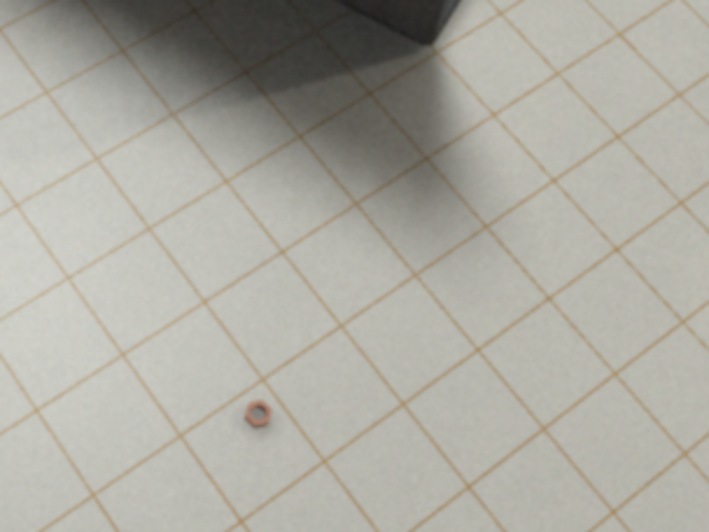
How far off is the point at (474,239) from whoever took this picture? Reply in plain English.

The photo places the point at (474,239) at a depth of 0.542 m.

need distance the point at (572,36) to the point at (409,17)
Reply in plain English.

The segment joining the point at (572,36) and the point at (409,17) has a length of 0.124 m.

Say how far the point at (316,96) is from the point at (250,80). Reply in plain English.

From the point at (316,96) to the point at (250,80) it is 0.041 m.

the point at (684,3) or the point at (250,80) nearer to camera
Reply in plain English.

In the comparison between the point at (684,3) and the point at (250,80), the closer to the camera is the point at (250,80).

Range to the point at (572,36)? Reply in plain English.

The depth of the point at (572,36) is 0.615 m.

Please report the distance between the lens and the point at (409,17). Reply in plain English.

The camera depth at the point at (409,17) is 0.550 m.

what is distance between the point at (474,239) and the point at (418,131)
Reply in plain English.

A string stretched from the point at (474,239) to the point at (418,131) would measure 0.076 m.

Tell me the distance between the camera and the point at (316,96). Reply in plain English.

Measured from the camera, the point at (316,96) is 0.560 m away.

